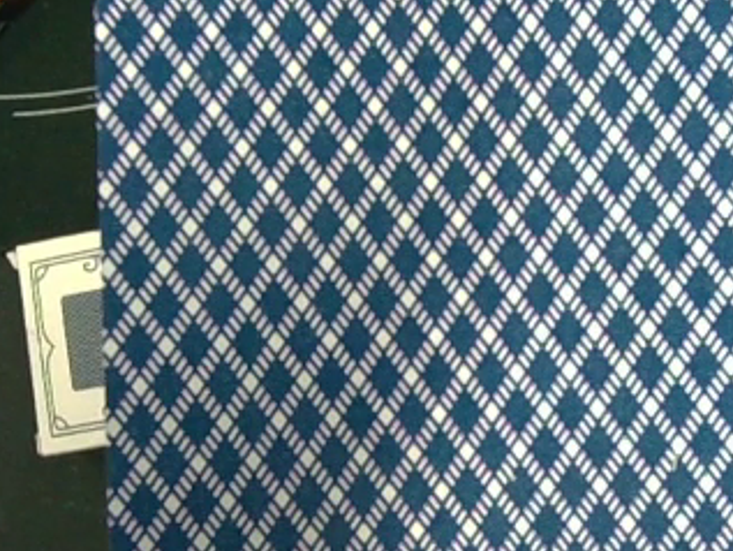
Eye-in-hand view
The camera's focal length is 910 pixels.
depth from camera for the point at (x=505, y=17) The depth of the point at (x=505, y=17) is 7.1 cm.
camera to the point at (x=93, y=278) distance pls In camera coordinates, the point at (x=93, y=278) has a depth of 28.5 cm.
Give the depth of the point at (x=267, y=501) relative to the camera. The distance between the lens and the point at (x=267, y=501) is 7.1 cm.
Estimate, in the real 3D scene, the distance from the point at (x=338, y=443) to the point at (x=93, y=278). The Euclidean distance from the point at (x=338, y=443) to the point at (x=93, y=278) measures 22.9 cm.
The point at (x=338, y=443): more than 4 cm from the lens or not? Yes
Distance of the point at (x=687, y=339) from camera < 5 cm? No
